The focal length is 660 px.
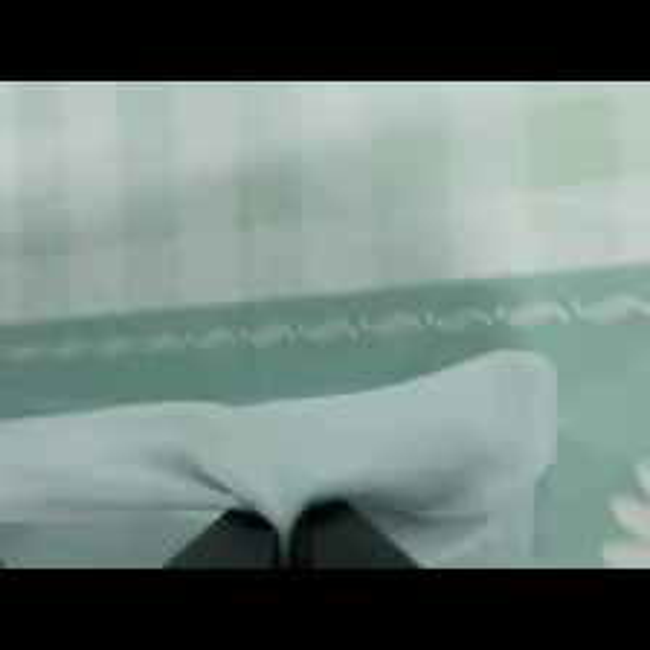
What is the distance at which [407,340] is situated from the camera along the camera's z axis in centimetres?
36.8

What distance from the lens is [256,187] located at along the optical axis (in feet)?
1.305

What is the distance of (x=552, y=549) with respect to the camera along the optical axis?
34.8cm

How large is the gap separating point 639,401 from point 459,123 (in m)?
0.171

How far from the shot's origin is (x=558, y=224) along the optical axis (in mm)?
344

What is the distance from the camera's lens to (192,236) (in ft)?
1.350

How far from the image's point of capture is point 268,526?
15.5 centimetres

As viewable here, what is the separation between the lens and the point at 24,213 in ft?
1.473

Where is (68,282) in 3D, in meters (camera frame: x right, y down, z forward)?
(-0.141, -0.052, 0.439)

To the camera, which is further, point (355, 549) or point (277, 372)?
point (277, 372)

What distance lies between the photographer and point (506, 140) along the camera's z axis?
1.153ft

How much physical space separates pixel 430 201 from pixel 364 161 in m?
0.045

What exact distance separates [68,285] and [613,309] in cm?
32.6

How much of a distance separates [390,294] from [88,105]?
23.6 centimetres

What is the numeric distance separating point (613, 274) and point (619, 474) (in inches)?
3.95

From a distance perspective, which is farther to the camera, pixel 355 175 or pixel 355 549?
pixel 355 175

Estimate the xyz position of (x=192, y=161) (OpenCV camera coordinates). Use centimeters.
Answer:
(-5.5, -12.4, 41.1)

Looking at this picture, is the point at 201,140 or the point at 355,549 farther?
the point at 201,140

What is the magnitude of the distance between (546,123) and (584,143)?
0.022 meters

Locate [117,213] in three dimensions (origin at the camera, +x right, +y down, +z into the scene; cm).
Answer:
(-10.6, -9.5, 42.8)

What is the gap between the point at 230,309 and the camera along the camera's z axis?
0.403 m
